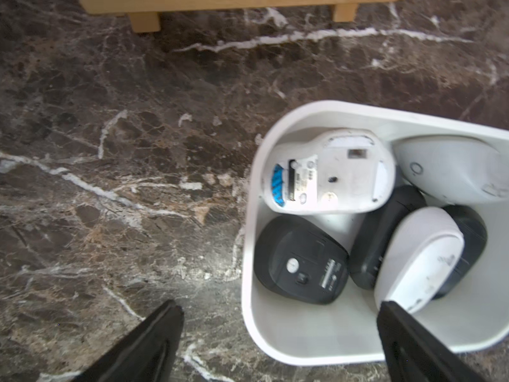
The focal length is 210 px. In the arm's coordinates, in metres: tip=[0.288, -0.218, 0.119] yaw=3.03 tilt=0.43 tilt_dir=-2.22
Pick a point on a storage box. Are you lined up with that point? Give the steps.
Storage box: pixel (328, 332)
Going straight down, the gripper lands at: (260, 253)
Error right in the picture ≈ 0.050 m
Error up in the picture ≈ -0.056 m
Picture right, in the arm's axes = (cos(yaw), sin(yaw)) = (cos(3.03), sin(3.03)) = (-0.994, 0.111)
Picture up, in the arm's axes = (-sin(yaw), cos(yaw)) = (-0.111, -0.994)
Move = error right × picture right + error up × picture up = 0.050 × (-0.994, 0.111) + (-0.056) × (-0.111, -0.994) = (-0.043, 0.061) m
Goal = tip + move = (0.288, -0.218) + (-0.043, 0.061) = (0.245, -0.157) m
Length of the move = √((-0.043)² + 0.061²) = 0.075 m
Lined up (within 0.02 m)? 0.075 ≥ 0.02, so no
